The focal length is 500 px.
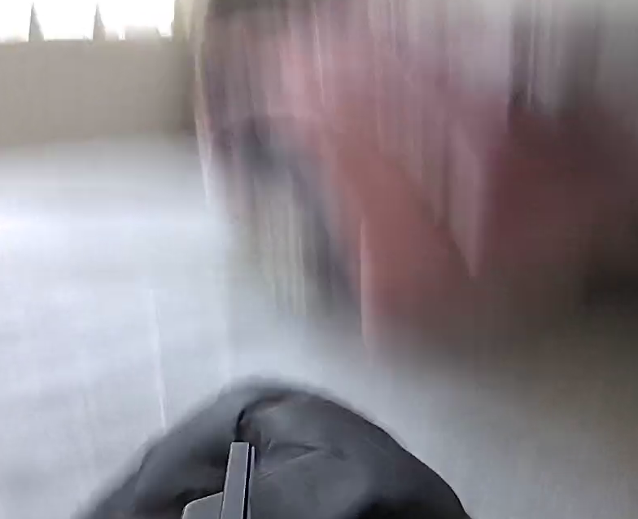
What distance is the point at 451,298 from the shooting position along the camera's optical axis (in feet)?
2.014

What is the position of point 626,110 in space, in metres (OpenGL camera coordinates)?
(0.388, 0.199, -0.530)

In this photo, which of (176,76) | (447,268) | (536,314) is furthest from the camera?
(176,76)

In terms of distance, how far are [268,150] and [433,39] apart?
1.055 ft

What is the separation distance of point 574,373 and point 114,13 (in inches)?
82.99

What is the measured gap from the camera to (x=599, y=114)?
51.6 centimetres

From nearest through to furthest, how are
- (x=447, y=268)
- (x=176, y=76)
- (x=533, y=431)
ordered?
(x=533, y=431) → (x=447, y=268) → (x=176, y=76)

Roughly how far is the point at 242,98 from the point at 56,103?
1406 millimetres

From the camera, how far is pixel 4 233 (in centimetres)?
79.2

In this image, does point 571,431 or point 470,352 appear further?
point 470,352

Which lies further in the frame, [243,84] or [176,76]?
[176,76]

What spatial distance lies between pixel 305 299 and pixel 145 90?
5.346 feet

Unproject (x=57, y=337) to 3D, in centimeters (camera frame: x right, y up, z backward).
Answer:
(-30.0, -8.4, -51.6)

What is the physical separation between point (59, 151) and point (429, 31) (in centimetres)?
169.8

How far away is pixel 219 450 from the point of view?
0.132 metres

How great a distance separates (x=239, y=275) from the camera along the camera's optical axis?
0.742 meters

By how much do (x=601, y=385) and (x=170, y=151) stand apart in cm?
190.8

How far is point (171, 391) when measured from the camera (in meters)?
0.464

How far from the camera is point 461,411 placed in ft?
1.620

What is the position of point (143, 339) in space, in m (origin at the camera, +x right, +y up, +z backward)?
(-0.200, -0.089, -0.544)

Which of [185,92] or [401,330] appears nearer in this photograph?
[401,330]

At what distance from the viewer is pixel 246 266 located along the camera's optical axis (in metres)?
0.775

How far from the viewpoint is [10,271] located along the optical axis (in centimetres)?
65.1
